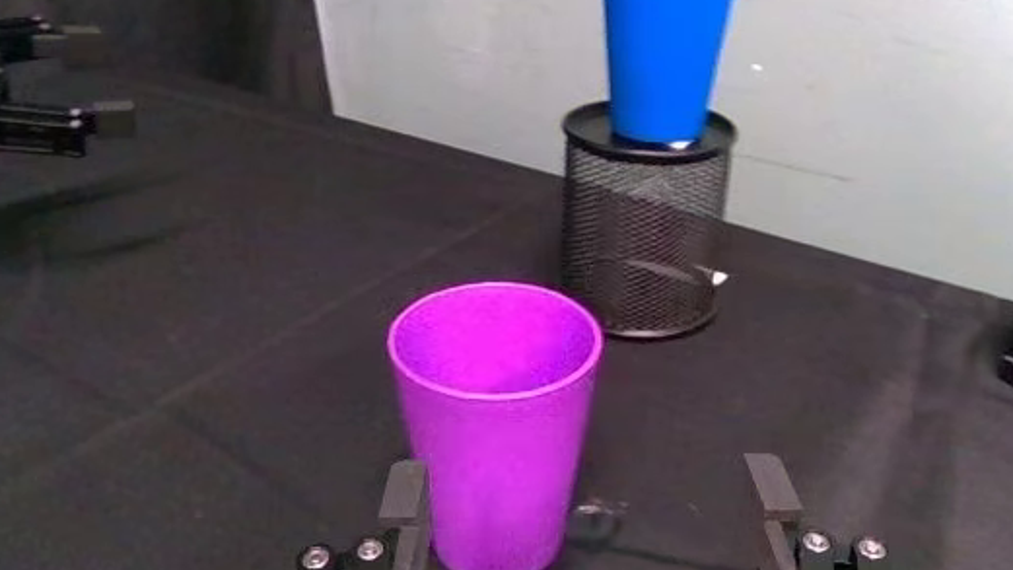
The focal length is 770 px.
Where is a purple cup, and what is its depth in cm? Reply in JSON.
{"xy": [494, 360], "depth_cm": 26.6}
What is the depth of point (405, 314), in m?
0.239
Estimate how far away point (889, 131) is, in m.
0.683
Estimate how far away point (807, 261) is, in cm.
46.3
